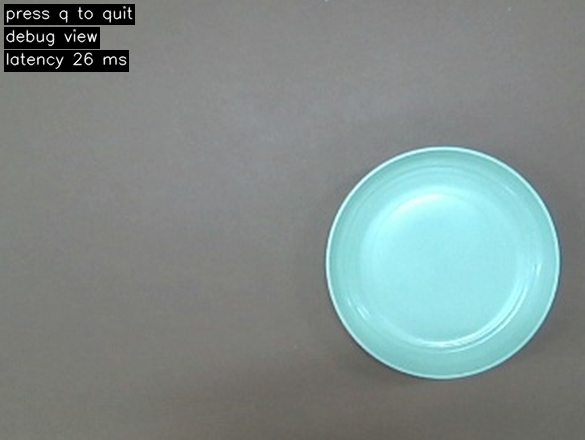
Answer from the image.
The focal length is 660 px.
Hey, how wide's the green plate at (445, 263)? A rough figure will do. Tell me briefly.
From the image, the width of the green plate at (445, 263) is estimated at 20 cm.
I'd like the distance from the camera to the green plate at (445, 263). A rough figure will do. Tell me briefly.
The camera sees the green plate at (445, 263) at a depth of 57 cm.
